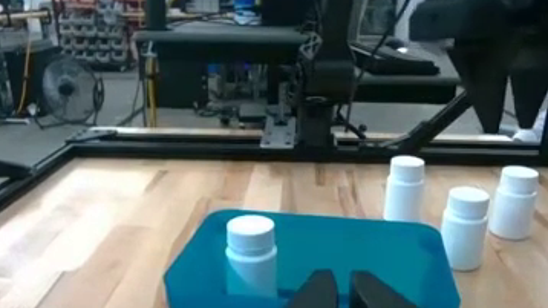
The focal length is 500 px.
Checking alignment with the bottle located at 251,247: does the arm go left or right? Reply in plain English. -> For alignment with the bottle located at 251,247, the direction of travel is left.
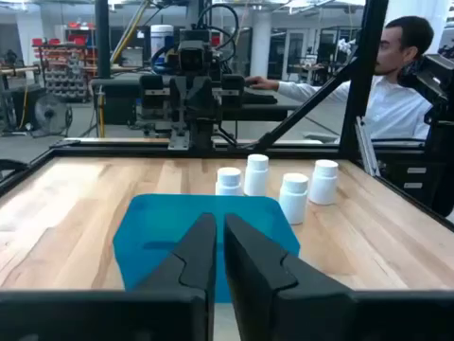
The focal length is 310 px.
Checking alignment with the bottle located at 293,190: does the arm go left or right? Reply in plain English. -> For alignment with the bottle located at 293,190, the direction of travel is right.
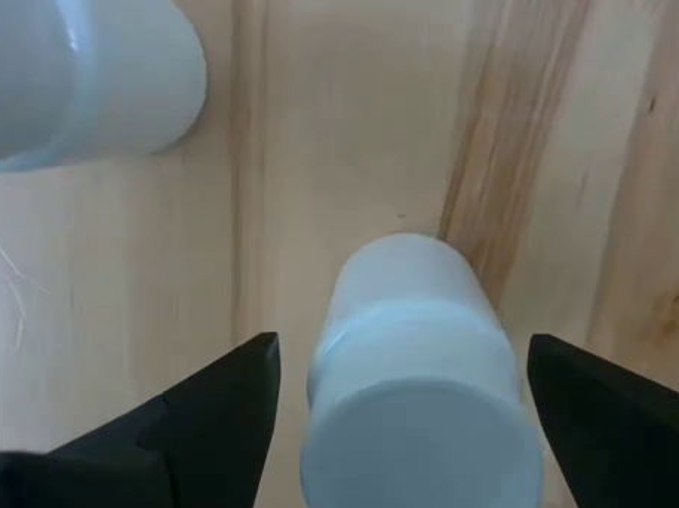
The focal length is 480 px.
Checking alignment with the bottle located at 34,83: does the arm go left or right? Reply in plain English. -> For alignment with the bottle located at 34,83, the direction of travel is left.
